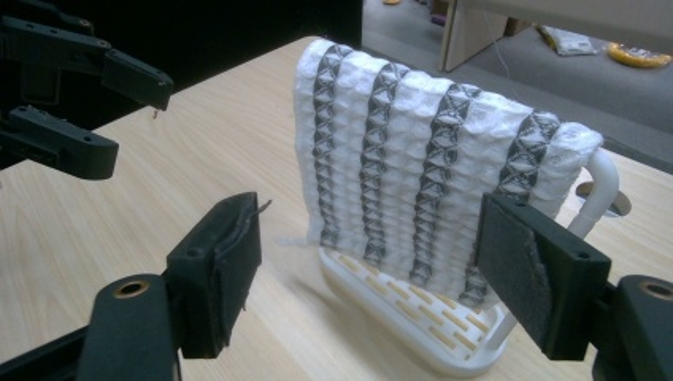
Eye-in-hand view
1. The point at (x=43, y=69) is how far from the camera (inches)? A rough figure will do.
8in, roughly.
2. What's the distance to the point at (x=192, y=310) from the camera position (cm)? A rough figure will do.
Looks like 7cm.
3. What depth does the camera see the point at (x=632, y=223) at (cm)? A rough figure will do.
It's about 33cm away.
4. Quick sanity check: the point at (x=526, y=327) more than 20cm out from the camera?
No.
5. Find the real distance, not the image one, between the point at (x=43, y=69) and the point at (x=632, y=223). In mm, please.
Close to 486mm.
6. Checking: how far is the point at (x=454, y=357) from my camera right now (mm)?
It's roughly 234mm from the lens.
